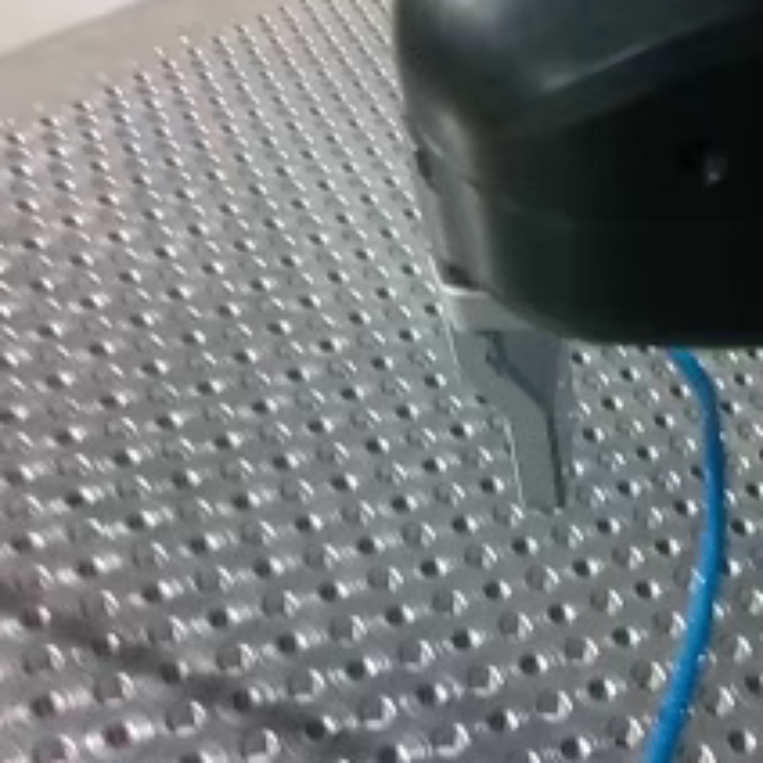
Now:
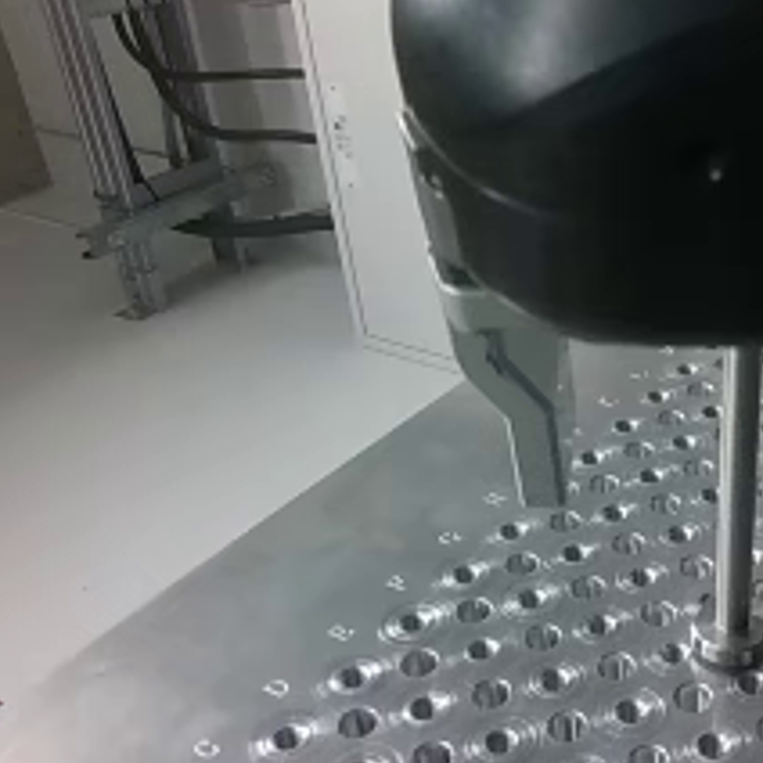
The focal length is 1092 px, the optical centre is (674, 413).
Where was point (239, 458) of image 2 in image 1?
out of view
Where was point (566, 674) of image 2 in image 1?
out of view
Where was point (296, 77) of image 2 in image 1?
out of view
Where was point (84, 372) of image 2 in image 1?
out of view
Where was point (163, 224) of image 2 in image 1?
out of view
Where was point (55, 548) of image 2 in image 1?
out of view
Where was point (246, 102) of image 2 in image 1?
out of view
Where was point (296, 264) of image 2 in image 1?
out of view
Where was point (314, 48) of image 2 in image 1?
out of view
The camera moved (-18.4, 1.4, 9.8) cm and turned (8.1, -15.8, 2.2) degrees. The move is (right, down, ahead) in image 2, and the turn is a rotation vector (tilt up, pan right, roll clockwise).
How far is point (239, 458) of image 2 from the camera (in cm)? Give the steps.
In image 1: out of view, so can't triangulate
Depth ~ 156.0 cm
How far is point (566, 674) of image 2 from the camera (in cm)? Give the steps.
In image 1: out of view, so can't triangulate
Depth ~ 24.9 cm
